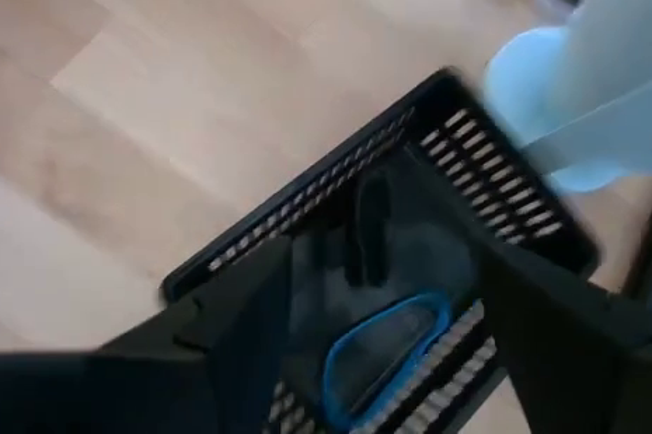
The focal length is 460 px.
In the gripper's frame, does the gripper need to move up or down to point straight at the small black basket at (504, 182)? For pointing at the small black basket at (504, 182), the required vertical shift in the gripper's frame is down.
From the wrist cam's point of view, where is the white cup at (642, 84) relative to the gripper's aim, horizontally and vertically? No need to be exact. 10 centimeters right and 3 centimeters up should do it.
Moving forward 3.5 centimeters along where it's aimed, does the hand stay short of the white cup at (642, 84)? yes
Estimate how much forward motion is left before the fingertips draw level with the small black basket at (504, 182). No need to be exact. The small black basket at (504, 182) is 11 centimeters ahead.
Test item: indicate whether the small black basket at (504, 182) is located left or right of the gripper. It's right for the small black basket at (504, 182).
